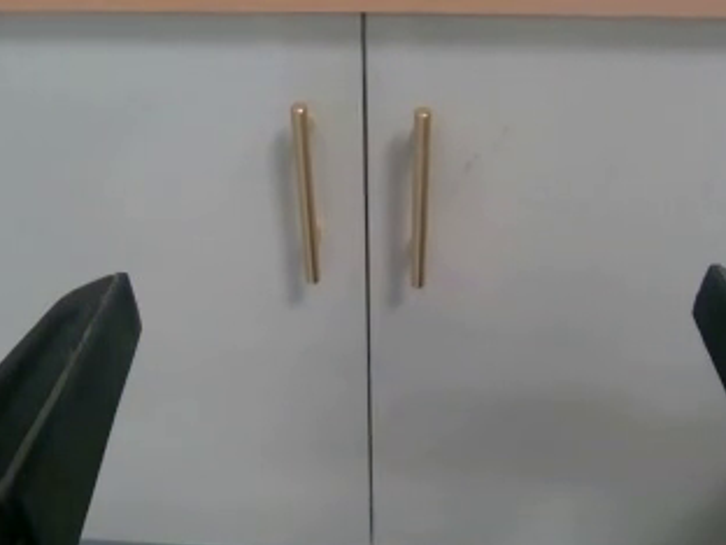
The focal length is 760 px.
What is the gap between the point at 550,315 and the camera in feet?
2.066

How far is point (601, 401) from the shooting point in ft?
2.288

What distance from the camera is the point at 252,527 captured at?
2.931 ft

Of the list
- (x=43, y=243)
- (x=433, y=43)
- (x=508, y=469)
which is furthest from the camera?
(x=508, y=469)

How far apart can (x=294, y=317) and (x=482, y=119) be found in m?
0.244

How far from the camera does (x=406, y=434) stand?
2.468 feet

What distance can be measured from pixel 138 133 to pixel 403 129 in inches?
7.45

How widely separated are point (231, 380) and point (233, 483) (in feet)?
0.580

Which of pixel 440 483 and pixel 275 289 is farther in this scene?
pixel 440 483

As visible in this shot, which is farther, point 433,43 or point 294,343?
point 294,343

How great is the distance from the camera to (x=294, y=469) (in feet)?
2.646

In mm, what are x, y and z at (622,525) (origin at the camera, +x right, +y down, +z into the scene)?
(295, 287, 832)

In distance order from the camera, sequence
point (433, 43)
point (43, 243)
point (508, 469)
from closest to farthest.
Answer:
point (433, 43) < point (43, 243) < point (508, 469)

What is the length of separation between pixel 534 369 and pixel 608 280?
0.116 meters

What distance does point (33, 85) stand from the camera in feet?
1.722

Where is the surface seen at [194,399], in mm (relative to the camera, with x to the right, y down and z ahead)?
(-168, 126, 740)

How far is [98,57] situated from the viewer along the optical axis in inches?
19.88

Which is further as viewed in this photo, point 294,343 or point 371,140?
point 294,343

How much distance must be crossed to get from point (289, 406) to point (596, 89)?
41.3cm

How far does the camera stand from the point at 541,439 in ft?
2.430

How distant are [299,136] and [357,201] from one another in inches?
3.21

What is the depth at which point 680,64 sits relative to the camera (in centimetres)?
47.9

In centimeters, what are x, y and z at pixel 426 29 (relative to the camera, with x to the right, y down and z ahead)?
(3.9, -15.0, 47.5)
